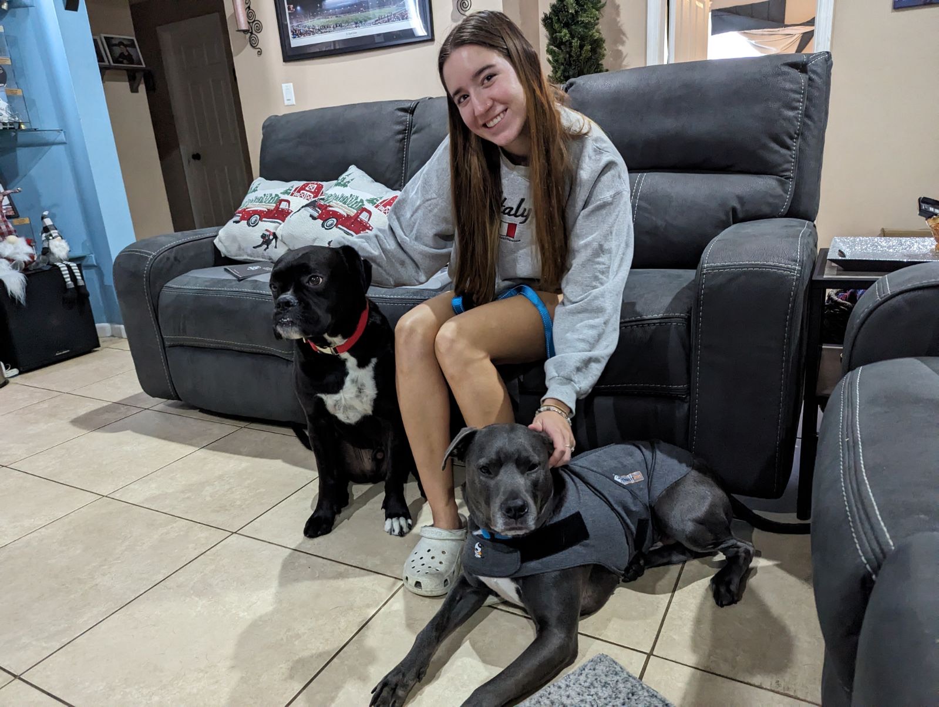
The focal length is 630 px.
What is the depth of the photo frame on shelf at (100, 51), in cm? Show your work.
Edges: (97, 36), (104, 66)
True span ≈ 22.5 cm
Apparent span = sqrt((104 - 97)^2 + (66 - 36)^2) = 31 px
Distance = focal length * true span / apparent span = 630 * 22.5 / 31 = 457.3 cm
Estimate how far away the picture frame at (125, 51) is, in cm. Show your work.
Edges: (101, 34), (144, 67)
True span ≈ 41.7 cm
Apparent span = sqrt((144 - 101)^2 + (67 - 34)^2) = 54 px
Distance = focal length * true span / apparent span = 630 * 41.7 / 54 = 486.5 cm
